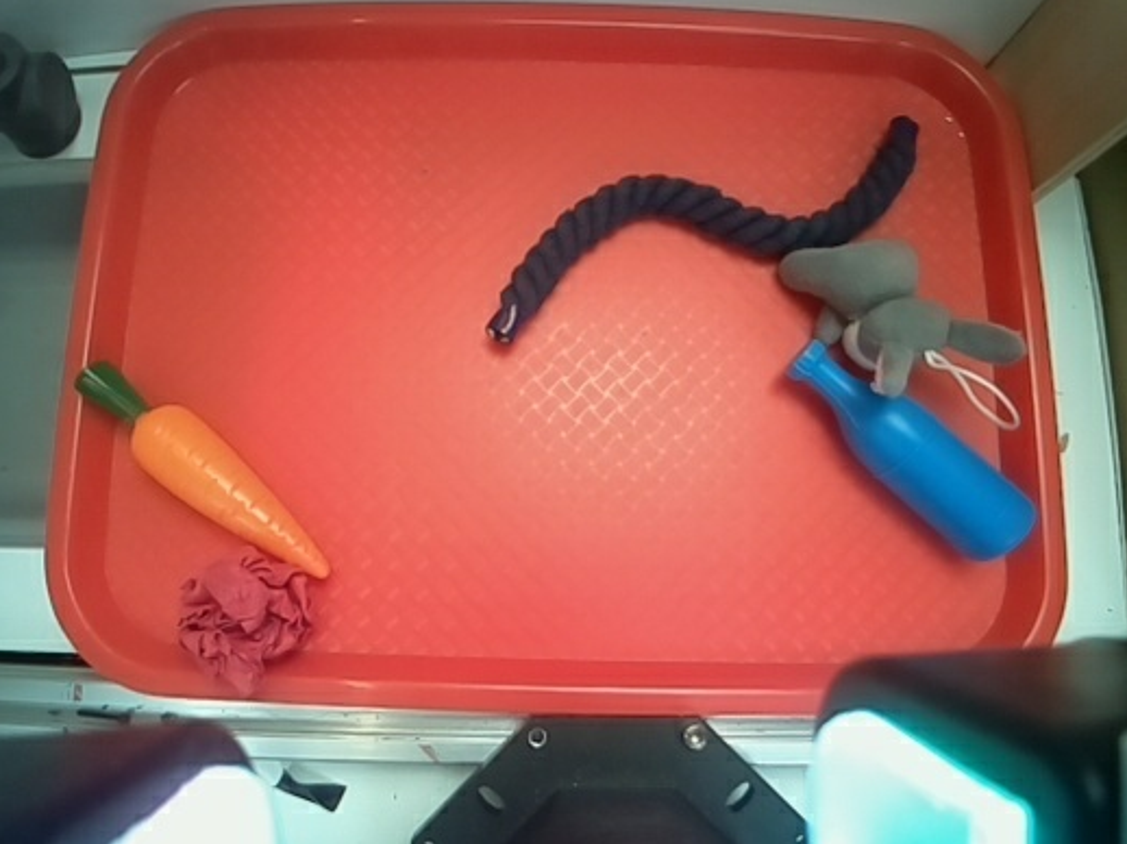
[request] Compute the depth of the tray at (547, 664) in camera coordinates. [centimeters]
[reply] Approximately 28.3 centimeters.
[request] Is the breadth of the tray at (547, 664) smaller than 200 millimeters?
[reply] No.
